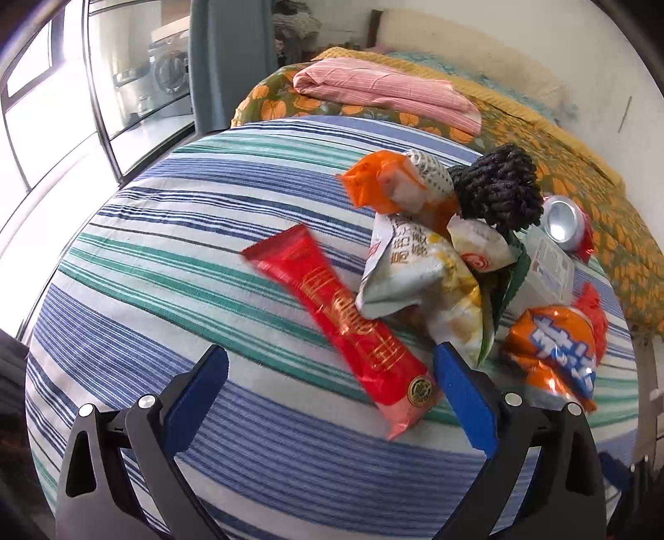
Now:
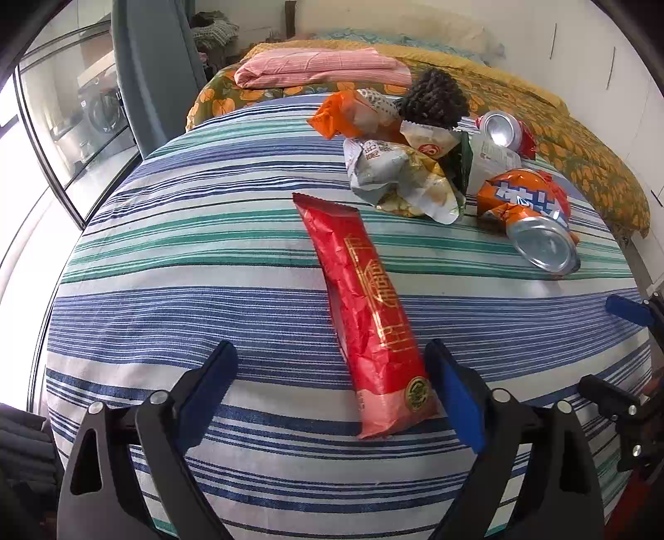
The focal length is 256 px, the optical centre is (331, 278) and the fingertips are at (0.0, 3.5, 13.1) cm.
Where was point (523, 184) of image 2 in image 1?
[567, 327]
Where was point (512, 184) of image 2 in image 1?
[555, 323]
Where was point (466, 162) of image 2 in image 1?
[516, 282]
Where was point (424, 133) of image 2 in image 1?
[476, 240]
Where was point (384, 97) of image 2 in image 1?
[442, 160]
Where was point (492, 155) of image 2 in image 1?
[546, 265]
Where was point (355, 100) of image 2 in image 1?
[400, 170]
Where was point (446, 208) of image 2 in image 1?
[466, 347]
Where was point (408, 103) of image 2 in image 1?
[468, 183]
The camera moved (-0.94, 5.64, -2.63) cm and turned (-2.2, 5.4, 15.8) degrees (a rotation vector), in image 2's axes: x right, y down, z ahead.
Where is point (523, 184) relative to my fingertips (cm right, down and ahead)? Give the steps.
Same point in image 1: (567, 327)
Lens distortion: too large to triangulate
Depth by eye ≈ 13.8 cm
Right of the camera ≈ 14.1 cm
Down from the camera ≈ -6.9 cm
From the fingertips = (right, down, depth) - fingertips = (14.1, -6.9, 13.8) - (0.0, 3.5, 13.1) = (14.1, -10.4, 0.7) cm
Would the fingertips close on that exact spot? no
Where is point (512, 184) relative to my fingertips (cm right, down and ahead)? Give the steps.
Same point in image 1: (555, 323)
Lens distortion: too large to triangulate
Depth by eye ≈ 14.4 cm
Right of the camera ≈ 13.4 cm
Down from the camera ≈ -7.0 cm
From the fingertips = (right, down, depth) - fingertips = (13.4, -7.0, 14.4) - (0.0, 3.5, 13.1) = (13.4, -10.5, 1.3) cm
Would the fingertips close on that exact spot? no
